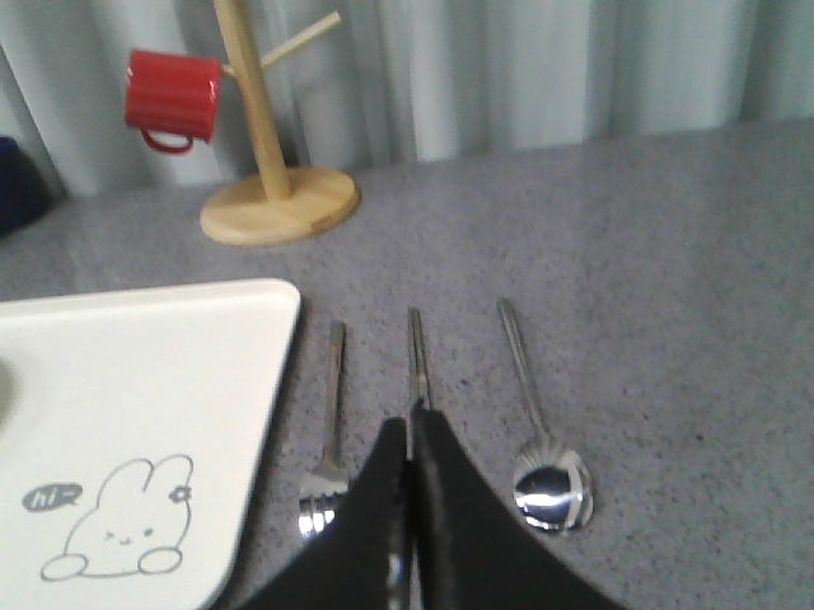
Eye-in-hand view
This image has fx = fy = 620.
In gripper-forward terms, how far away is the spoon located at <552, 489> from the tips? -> roughly 14.7 cm
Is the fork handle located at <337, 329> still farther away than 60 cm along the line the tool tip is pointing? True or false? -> false
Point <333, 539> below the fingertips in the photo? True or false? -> true
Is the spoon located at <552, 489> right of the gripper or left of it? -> right
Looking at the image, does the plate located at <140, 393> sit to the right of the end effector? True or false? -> false
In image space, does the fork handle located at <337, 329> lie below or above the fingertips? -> above
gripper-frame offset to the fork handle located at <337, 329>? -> left: 5.0 cm, then down: 10.4 cm, then forward: 29.1 cm
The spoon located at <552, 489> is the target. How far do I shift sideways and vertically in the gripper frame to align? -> right: 6.6 cm, then down: 12.1 cm
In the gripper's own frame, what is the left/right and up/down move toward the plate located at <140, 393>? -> left: 17.0 cm, then down: 12.9 cm
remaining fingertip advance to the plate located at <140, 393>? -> roughly 24.9 cm
